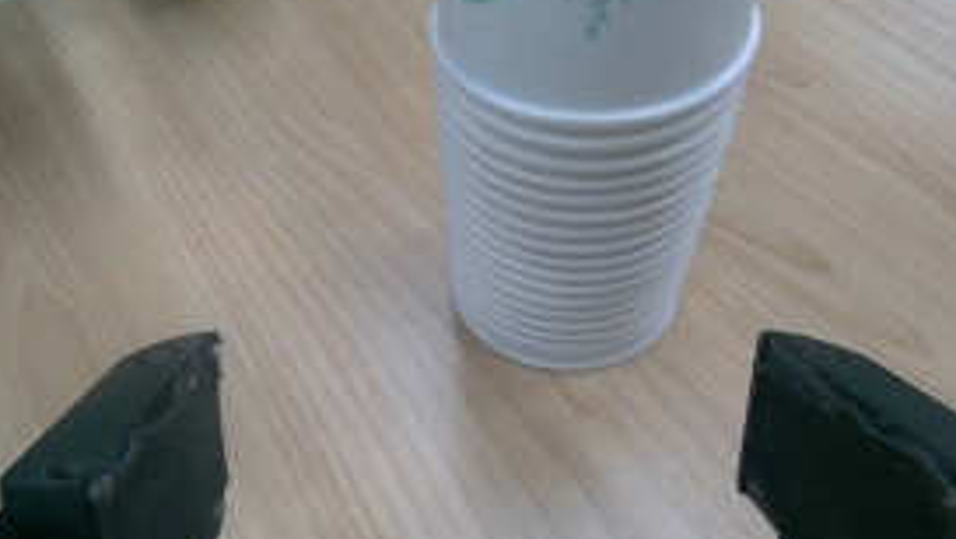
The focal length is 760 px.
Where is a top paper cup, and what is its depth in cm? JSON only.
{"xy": [597, 12], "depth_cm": 13.6}
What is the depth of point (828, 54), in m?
0.30
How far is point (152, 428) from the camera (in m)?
0.07
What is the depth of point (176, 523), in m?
0.08
